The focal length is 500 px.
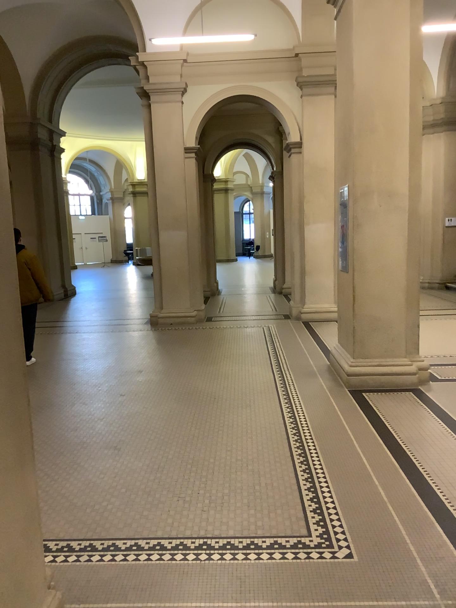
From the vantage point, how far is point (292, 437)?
397cm

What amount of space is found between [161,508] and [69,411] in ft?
6.56

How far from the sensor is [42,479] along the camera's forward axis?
11.2 ft

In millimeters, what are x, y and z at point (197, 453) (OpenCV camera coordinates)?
(-222, 1160, 3746)

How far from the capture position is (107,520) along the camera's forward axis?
2893 mm

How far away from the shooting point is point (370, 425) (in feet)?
13.6

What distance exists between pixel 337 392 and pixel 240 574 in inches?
109

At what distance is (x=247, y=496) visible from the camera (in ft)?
10.2

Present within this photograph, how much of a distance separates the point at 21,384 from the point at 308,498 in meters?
1.97

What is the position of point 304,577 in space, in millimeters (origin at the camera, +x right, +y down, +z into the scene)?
(363, 1319, 2381)

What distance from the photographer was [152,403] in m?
4.84

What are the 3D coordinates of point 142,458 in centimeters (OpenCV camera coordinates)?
(-62, 118, 369)

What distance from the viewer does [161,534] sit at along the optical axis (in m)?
2.74

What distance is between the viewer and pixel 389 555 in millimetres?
2504

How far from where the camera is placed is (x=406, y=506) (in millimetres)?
2939

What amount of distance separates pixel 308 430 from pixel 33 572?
8.60ft
